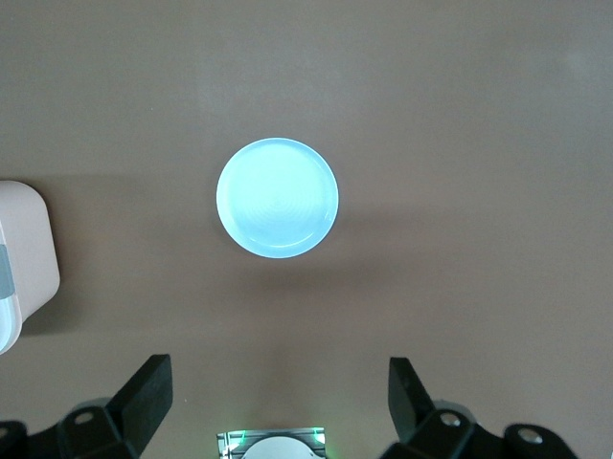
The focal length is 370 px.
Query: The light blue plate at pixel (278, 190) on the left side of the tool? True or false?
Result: true
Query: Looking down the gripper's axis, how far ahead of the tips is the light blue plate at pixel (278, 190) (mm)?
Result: 427mm
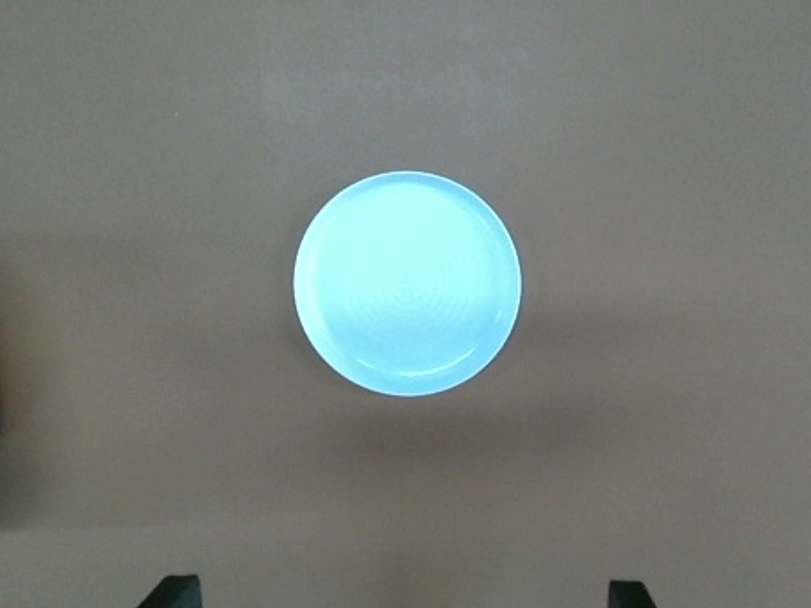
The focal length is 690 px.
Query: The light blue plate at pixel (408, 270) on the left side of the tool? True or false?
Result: true
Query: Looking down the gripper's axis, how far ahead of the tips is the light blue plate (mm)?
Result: 428mm
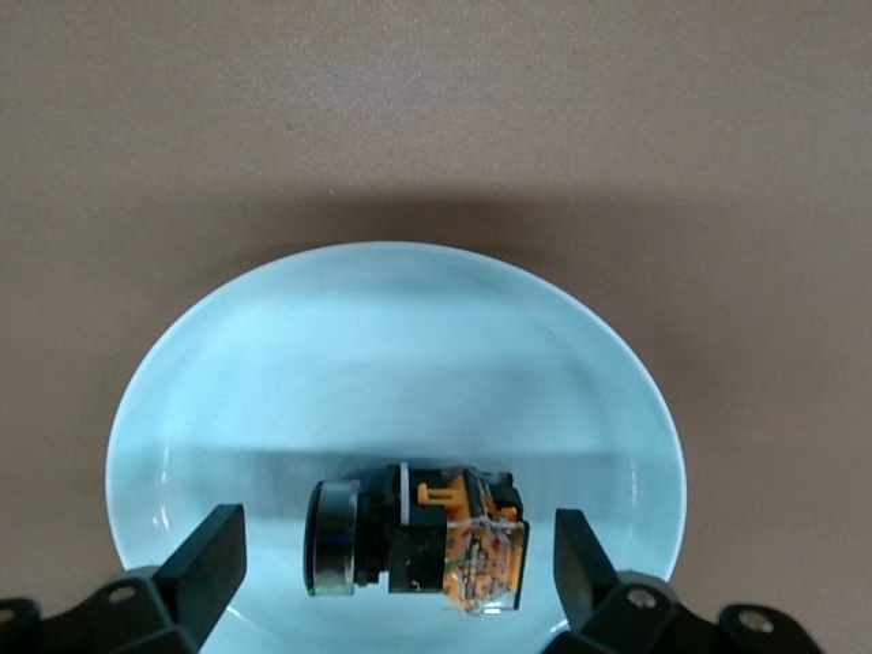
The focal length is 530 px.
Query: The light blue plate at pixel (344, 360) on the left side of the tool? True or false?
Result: true
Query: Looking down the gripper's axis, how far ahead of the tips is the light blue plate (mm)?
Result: 15mm
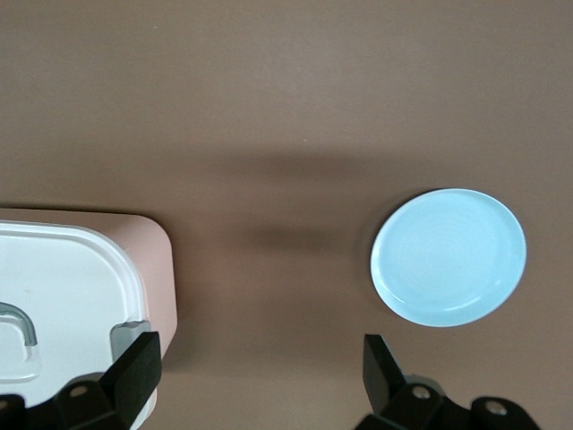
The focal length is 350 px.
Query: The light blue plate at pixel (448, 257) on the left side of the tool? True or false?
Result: false
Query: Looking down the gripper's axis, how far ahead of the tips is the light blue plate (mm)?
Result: 274mm
